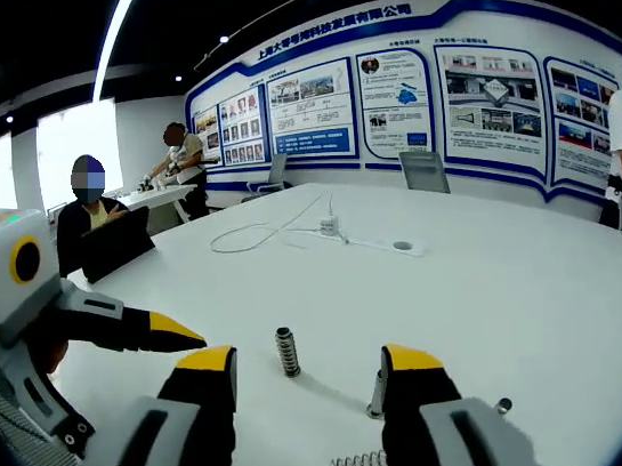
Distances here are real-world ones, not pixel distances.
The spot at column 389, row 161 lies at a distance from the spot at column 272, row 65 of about 1.90 meters.
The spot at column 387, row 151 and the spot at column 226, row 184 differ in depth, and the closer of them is the spot at column 387, row 151.
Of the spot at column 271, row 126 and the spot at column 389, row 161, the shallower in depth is the spot at column 389, row 161.
